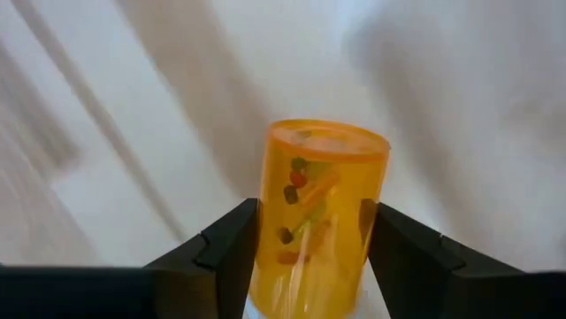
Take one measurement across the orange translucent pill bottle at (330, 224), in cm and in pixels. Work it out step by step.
Real span ≈ 3.5 cm
Opposite edges: (259, 213), (370, 231)
Apparent span = √((370 − 259)² + (231 − 213)²) = 112 px
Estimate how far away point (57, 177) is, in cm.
15.2
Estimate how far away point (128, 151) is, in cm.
14.9
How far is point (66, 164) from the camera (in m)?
0.15
